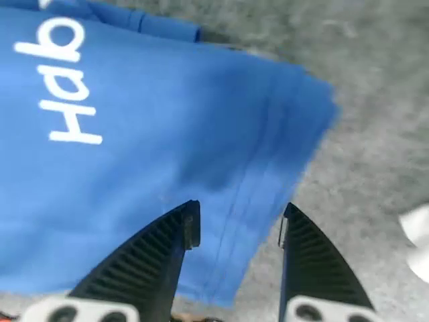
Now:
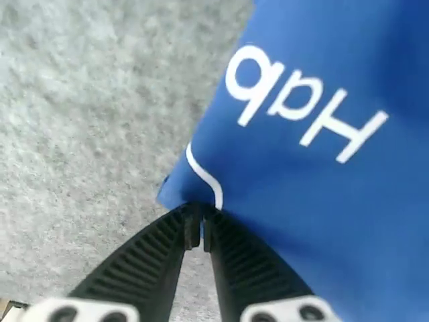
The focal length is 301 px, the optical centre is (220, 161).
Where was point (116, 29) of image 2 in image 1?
[413, 104]
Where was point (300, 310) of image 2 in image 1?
on the gripper
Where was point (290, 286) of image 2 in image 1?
on the gripper
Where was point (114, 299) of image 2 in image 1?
on the gripper
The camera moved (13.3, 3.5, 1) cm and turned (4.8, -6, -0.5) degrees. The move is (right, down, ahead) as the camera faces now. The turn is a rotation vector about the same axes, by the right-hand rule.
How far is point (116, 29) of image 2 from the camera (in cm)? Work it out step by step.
In image 1: (413, 104)
Lens distortion: small
With the camera's turn undone = (413, 104) rotated by (-4.8, 6, 0.5) degrees = (458, 128)
Disparity in x = 458 - 116 = 342 px
Pixels from centre = 458 - 220 = 238 px
Depth = (focal length · move right - pixels from centre · move ahead) / disparity = (301 · 13.3 - 238 · 1) / 342 = (4003.3 - 238) / 342 = 3765.3 / 342 = 11.0 cm
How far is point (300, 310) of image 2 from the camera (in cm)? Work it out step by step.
In image 1: it moves with the camera, so can't triangulate
Depth ≈ 7.5 cm
